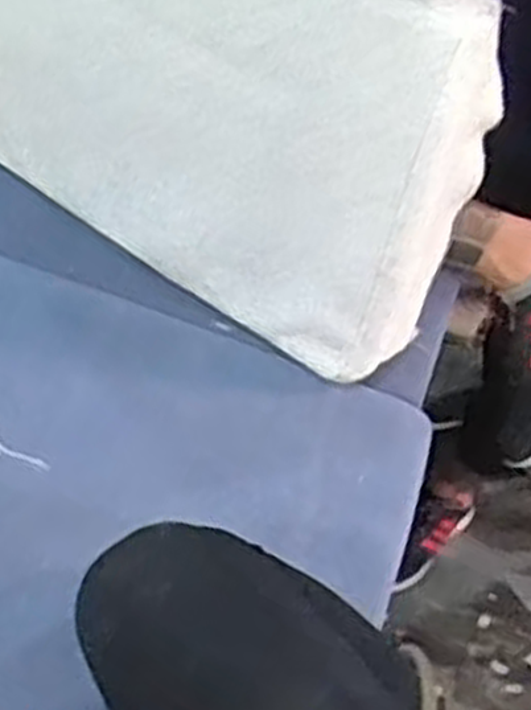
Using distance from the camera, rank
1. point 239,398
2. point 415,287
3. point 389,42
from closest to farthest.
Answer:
point 389,42, point 415,287, point 239,398

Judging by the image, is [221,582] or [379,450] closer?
[221,582]

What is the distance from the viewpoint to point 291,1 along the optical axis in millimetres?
758

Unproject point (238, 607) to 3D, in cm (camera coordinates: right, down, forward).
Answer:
(-1.8, 15.2, 64.9)

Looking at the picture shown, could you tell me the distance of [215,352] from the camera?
100.6cm

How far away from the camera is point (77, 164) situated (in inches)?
39.31

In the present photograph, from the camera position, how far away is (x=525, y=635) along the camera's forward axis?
1755mm

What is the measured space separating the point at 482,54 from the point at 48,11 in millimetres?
385

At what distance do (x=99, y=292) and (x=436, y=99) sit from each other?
1.340 feet

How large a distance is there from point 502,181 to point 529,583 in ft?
2.791

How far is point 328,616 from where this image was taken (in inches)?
27.80

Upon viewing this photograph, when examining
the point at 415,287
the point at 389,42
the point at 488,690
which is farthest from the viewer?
the point at 488,690

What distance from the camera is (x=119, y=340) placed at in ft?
3.267

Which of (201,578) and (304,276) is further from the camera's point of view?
(304,276)

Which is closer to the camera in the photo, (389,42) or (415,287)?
(389,42)

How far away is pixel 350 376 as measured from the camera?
974 mm

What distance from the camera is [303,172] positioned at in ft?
2.787

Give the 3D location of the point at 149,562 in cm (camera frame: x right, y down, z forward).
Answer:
(-7.5, 13.3, 68.0)

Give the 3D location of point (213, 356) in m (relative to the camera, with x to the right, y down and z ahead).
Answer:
(-0.051, 0.001, 1.003)

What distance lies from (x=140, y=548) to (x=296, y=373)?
336 mm

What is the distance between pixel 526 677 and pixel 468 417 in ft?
1.343

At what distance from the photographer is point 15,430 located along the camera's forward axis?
0.904 meters

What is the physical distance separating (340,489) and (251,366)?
15.1 centimetres
